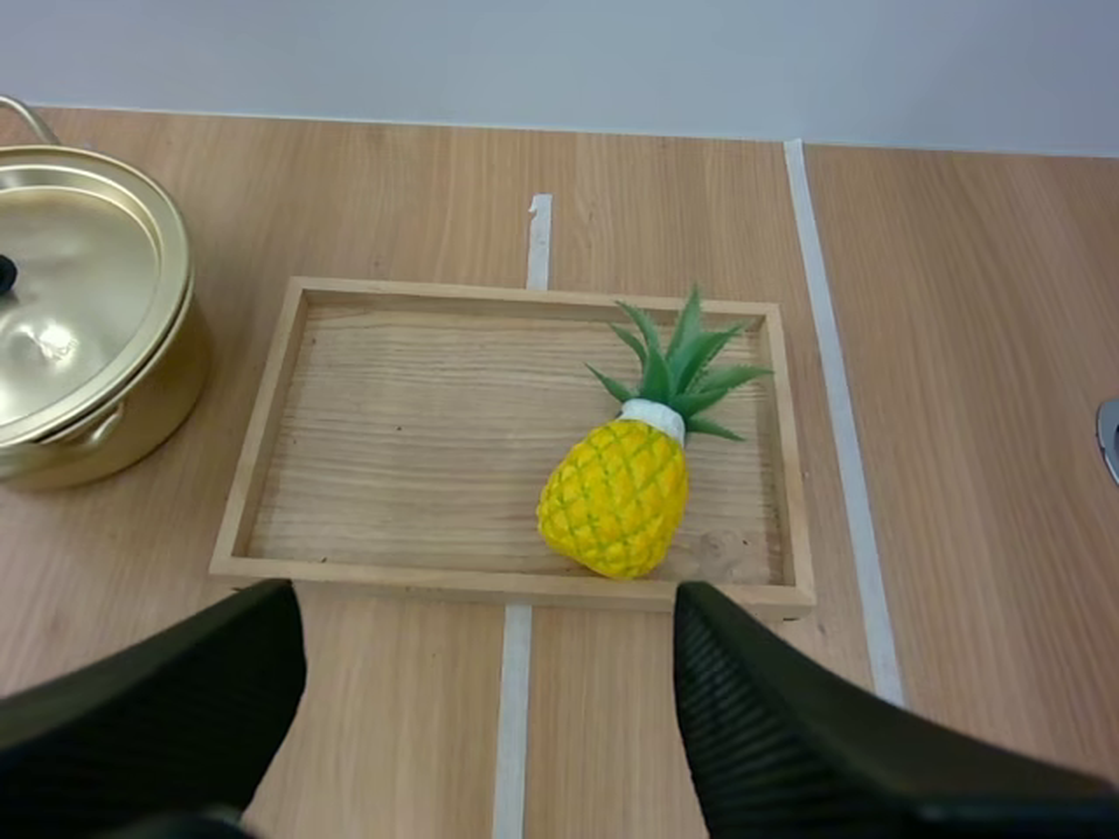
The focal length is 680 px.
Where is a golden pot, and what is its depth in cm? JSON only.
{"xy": [102, 332], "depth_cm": 28.7}
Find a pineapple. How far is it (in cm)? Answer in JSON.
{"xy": [616, 497], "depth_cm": 26.8}
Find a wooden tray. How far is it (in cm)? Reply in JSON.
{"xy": [417, 411], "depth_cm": 34.5}
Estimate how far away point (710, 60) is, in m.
0.40
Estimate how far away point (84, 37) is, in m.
0.40
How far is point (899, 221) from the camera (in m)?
0.42
